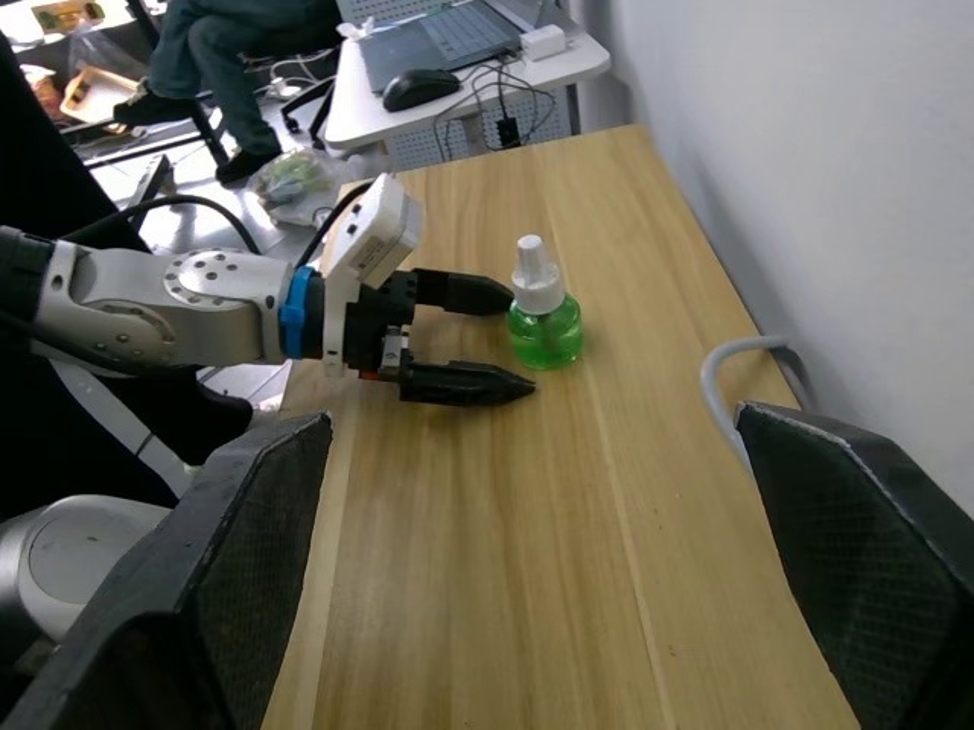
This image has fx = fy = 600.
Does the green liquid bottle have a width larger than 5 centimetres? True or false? False.
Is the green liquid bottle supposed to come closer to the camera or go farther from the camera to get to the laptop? farther
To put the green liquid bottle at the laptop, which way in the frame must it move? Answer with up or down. up
